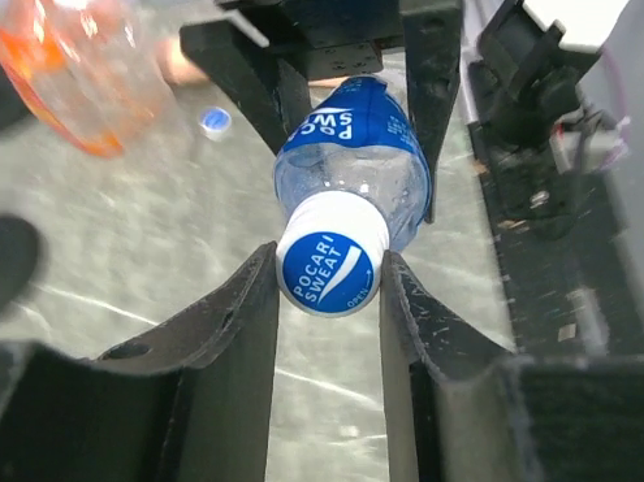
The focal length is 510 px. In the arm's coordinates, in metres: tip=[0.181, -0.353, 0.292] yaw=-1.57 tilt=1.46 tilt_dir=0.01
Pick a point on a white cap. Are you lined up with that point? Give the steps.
White cap: at (335, 242)
Going straight down, the gripper lands at: (334, 261)
Error right in the image ≈ 0.002 m
Error up in the image ≈ -0.004 m
Image right, in the arm's axes = (cos(yaw), sin(yaw)) = (cos(-1.57), sin(-1.57)) = (0.001, -1.000)
Image up, in the arm's axes = (-sin(yaw), cos(yaw)) = (1.000, 0.001)
Move = error right · image right + error up · image up = 0.002 · (0.001, -1.000) + (-0.004) · (1.000, 0.001) = (-0.004, -0.002) m
New position = tip + move = (0.181, -0.353) + (-0.004, -0.002) = (0.177, -0.355) m
Distance to move = √((-0.004)² + (-0.002)²) = 0.004 m
Lined up (within 0.02 m)? 0.004 < 0.02, so yes
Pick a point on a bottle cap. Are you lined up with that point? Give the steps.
Bottle cap: at (216, 120)
Going straight down, the gripper lands at: (334, 261)
Error right in the image ≈ -0.157 m
Error up in the image ≈ 0.287 m
Image right, in the arm's axes = (cos(yaw), sin(yaw)) = (cos(-1.57), sin(-1.57)) = (0.001, -1.000)
Image up, in the arm's axes = (-sin(yaw), cos(yaw)) = (1.000, 0.001)
Move = error right · image right + error up · image up = -0.157 · (0.001, -1.000) + 0.287 · (1.000, 0.001) = (0.287, 0.157) m
New position = tip + move = (0.181, -0.353) + (0.287, 0.157) = (0.468, -0.196) m
Distance to move = √(0.287² + 0.157²) = 0.327 m
Lined up (within 0.02 m)? 0.327 ≥ 0.02, so no
